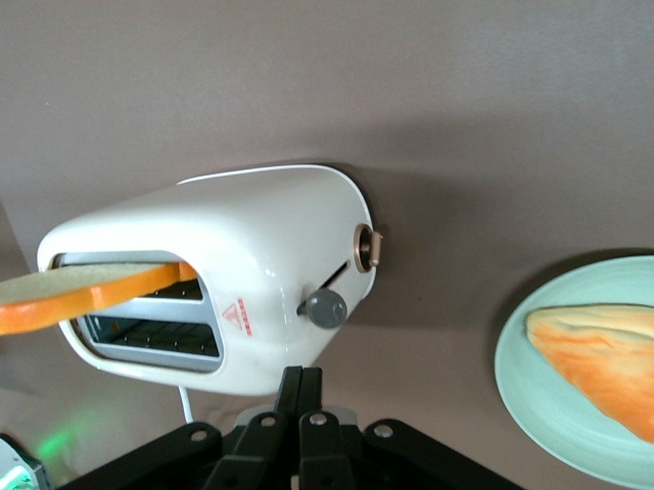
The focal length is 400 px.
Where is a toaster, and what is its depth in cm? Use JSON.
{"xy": [280, 242], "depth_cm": 22.6}
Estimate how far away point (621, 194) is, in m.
0.270
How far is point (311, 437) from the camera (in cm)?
10.2
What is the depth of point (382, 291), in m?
0.370
